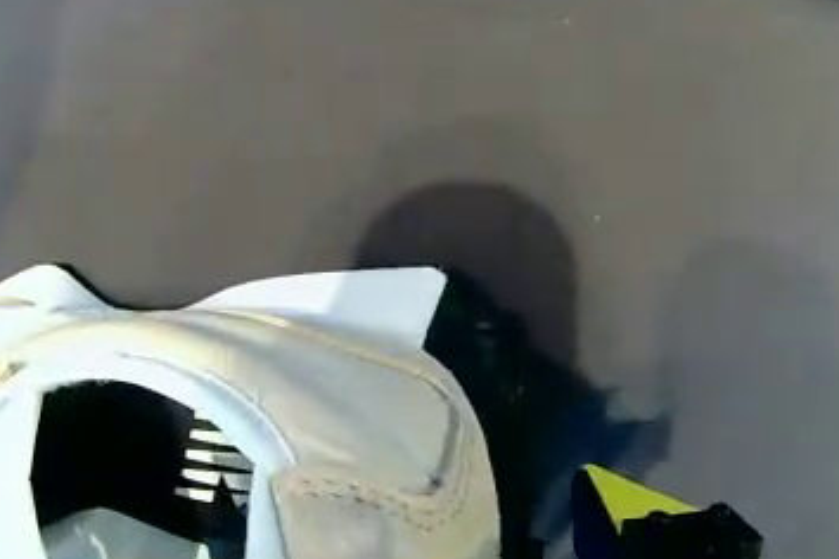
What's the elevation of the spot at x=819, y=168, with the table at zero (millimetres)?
Approx. 0mm
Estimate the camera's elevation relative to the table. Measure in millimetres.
Approx. 151mm
